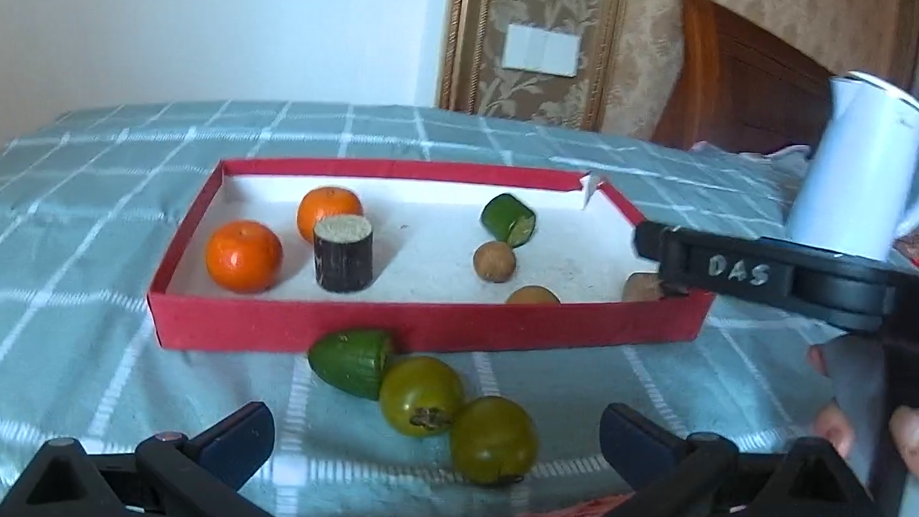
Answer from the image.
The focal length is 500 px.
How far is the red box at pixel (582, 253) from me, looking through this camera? 36.5 centimetres.
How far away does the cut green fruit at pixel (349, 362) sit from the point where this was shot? 20.6 centimetres.
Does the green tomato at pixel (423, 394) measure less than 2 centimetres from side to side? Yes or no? No.
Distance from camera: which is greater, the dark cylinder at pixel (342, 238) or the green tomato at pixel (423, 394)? The dark cylinder.
